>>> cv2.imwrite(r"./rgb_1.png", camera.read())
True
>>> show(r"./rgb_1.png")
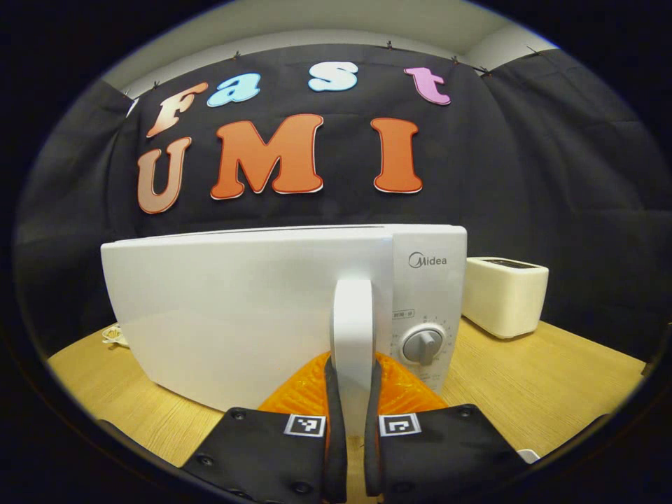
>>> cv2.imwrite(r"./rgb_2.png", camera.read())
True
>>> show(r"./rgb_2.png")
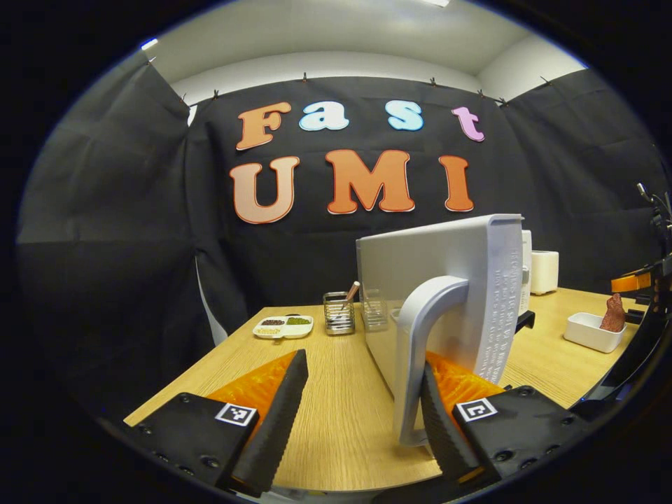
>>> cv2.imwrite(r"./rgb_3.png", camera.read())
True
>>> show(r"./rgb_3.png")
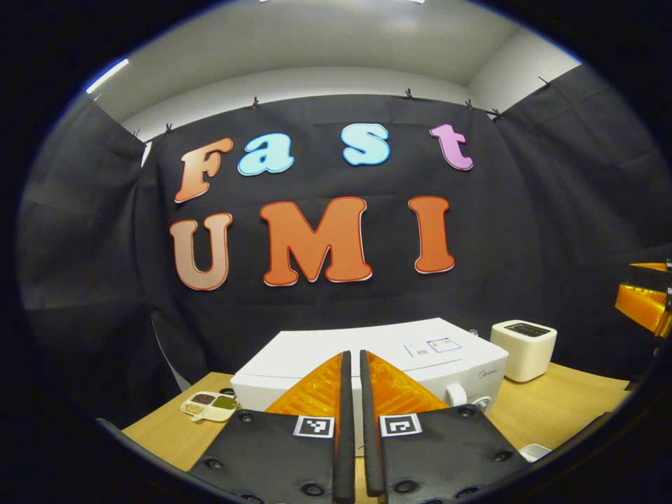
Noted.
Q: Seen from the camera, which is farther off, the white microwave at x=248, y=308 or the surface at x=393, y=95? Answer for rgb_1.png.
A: surface at x=393, y=95
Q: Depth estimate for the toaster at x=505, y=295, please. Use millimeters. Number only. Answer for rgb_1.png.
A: 313
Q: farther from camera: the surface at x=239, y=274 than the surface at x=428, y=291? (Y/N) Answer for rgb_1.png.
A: N
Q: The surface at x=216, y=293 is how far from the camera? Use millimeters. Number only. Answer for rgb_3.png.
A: 726
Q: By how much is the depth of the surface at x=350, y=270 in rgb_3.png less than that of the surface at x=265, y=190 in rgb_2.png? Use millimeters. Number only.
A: 150
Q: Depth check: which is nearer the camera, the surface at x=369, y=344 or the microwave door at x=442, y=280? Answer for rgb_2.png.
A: microwave door at x=442, y=280
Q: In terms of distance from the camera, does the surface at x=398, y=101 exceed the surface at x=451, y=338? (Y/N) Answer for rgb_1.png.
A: Y
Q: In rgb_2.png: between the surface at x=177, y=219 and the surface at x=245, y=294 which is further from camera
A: surface at x=245, y=294
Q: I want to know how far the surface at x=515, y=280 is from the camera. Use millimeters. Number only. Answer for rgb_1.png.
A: 297
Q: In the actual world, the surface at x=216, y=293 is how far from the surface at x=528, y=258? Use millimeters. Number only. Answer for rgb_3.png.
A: 1154
